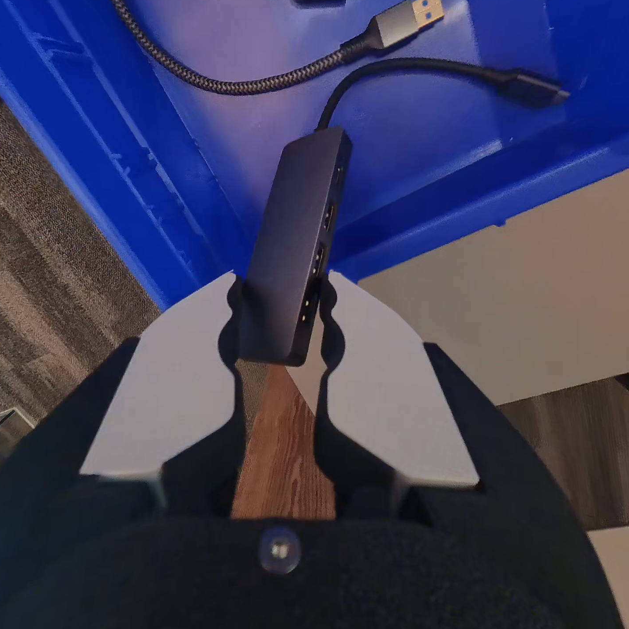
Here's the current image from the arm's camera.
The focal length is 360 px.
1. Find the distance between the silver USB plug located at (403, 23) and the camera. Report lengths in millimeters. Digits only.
167
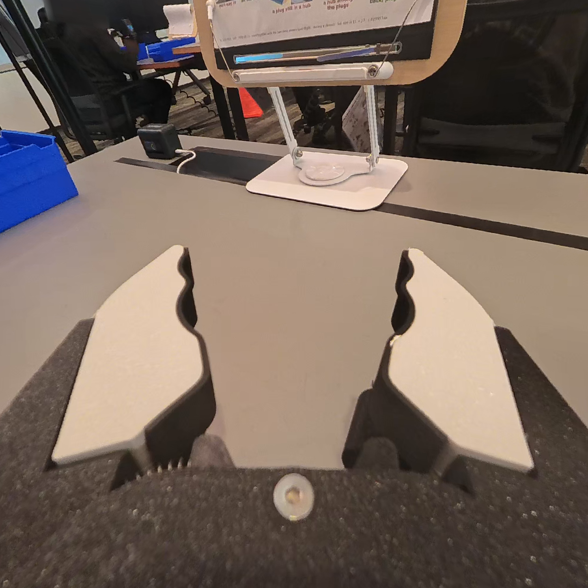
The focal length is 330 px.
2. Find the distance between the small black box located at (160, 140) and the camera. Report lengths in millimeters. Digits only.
649
